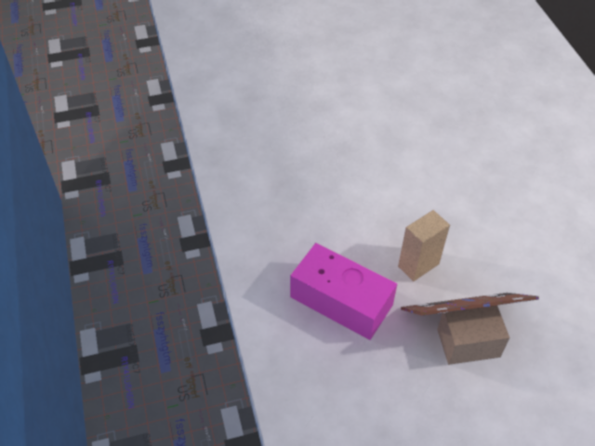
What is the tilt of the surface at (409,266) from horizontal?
Roughly 90°
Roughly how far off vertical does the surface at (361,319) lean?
Roughly 1°
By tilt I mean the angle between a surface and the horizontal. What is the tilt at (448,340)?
Roughly 89°
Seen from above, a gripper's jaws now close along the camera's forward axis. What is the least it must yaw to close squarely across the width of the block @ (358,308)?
Roughly 32°
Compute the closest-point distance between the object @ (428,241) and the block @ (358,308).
Roughly 5 centimeters
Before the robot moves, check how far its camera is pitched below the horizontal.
Roughly 52°
